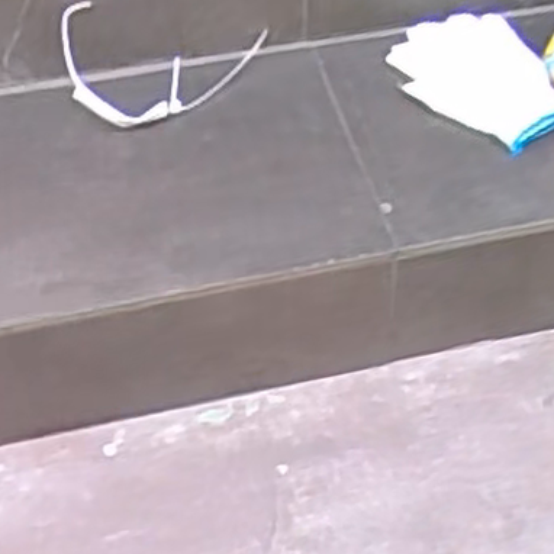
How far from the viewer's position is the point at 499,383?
961 millimetres

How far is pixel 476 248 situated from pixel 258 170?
0.660 feet

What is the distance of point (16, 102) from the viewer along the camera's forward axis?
1014mm

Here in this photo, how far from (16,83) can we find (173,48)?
15.2cm

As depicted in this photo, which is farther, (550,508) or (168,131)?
(168,131)

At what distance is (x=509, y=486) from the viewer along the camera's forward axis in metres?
0.891

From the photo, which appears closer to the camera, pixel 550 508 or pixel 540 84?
pixel 550 508

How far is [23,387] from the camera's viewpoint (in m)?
0.896

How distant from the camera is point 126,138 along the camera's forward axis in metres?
0.983

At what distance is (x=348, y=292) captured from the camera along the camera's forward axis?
891mm

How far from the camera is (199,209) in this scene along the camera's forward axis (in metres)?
0.900

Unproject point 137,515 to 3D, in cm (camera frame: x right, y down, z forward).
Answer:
(-12.3, 20.9, 90.1)

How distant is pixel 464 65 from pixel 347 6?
12.5cm

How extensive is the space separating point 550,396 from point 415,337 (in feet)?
0.451

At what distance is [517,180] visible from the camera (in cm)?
92.4

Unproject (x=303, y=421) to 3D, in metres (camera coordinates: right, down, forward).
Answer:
(0.025, 0.134, 0.951)

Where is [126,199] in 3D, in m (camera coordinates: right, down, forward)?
(-0.129, -0.066, 0.914)

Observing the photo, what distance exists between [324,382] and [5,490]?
0.306 m

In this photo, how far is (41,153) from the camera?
97.8 centimetres

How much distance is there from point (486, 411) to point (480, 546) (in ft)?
0.453

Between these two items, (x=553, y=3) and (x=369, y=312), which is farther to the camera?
(x=553, y=3)
